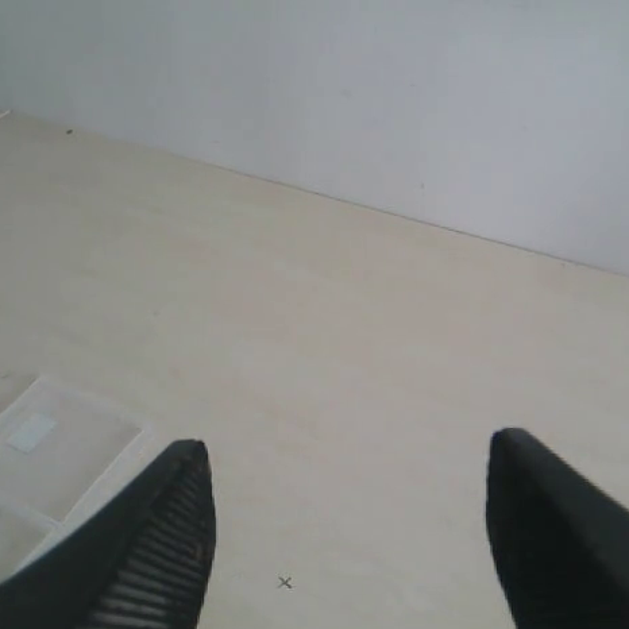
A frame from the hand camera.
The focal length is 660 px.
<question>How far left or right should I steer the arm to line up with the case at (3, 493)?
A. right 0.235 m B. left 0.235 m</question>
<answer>B</answer>
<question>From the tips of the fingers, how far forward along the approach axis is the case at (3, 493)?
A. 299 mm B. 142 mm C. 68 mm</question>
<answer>A</answer>
